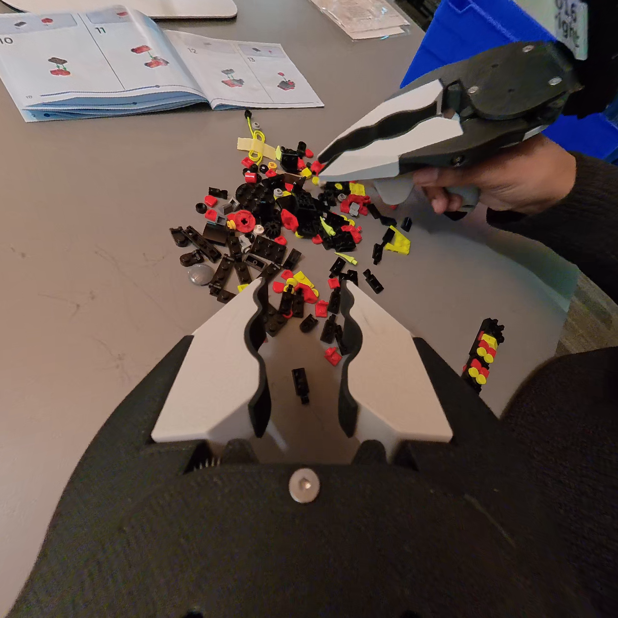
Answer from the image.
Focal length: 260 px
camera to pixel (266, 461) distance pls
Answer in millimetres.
146mm
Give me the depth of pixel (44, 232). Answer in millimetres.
151mm
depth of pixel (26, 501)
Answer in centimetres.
11.0cm
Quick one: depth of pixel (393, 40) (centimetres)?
44.9cm
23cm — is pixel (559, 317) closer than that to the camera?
no
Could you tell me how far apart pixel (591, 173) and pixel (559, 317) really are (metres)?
0.165m
